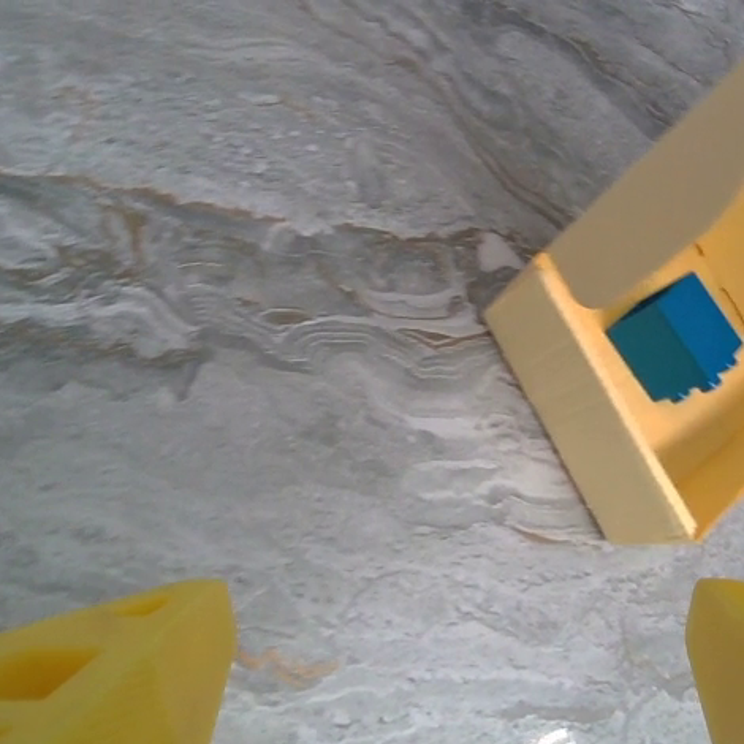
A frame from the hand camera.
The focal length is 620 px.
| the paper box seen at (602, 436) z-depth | 0.212 meters. |
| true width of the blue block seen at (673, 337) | 0.043 meters. |
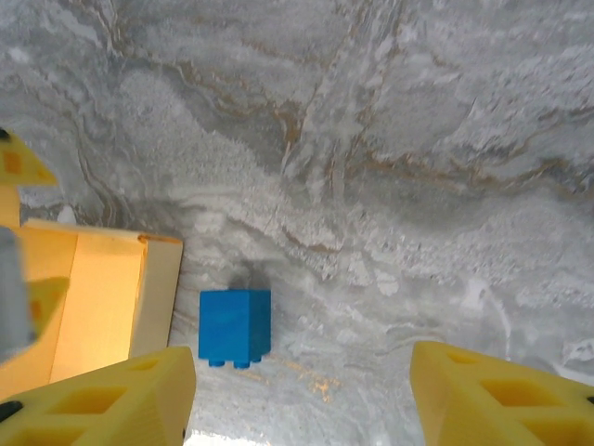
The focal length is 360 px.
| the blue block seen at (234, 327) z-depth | 0.199 meters. |
